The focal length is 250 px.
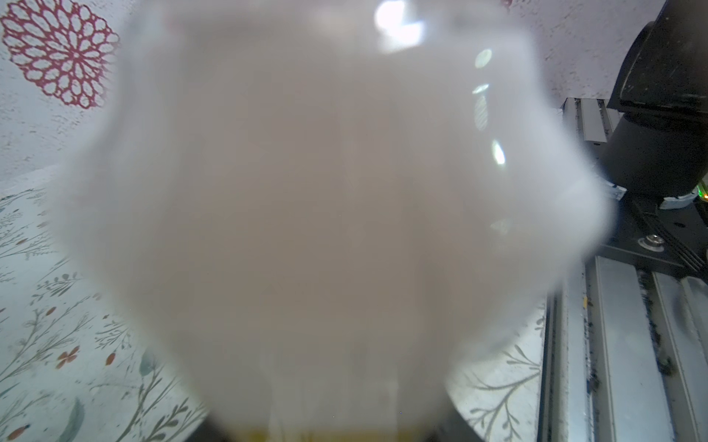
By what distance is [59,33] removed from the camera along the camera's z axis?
0.424 meters

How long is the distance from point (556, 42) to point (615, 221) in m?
0.355

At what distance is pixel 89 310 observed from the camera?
206 mm

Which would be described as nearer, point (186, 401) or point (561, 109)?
point (186, 401)

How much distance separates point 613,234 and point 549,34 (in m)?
0.377

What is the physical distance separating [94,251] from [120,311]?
6.9cm

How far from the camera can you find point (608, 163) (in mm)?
235

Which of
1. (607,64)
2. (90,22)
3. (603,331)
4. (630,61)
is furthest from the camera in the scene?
(90,22)

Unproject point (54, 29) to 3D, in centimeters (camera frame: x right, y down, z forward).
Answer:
(-47.8, -30.2, 41.8)

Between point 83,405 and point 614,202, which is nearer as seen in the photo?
point 83,405

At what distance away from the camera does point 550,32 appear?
15.80 inches

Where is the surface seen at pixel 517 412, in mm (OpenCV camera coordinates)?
(93, 94, 127)

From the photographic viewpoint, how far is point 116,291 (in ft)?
0.661

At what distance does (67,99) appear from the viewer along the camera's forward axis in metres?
0.451

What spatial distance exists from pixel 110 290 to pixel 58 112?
45.9 cm

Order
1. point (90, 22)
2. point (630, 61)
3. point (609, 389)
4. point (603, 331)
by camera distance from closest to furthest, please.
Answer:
point (609, 389), point (603, 331), point (630, 61), point (90, 22)

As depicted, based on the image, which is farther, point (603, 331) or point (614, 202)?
point (614, 202)

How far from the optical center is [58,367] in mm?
172

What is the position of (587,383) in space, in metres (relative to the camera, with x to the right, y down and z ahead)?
(0.135, 0.084, 0.133)

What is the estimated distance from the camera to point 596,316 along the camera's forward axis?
0.158m

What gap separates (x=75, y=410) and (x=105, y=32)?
0.605 m

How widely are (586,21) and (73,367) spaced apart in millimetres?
706

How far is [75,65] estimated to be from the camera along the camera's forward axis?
1.466 feet
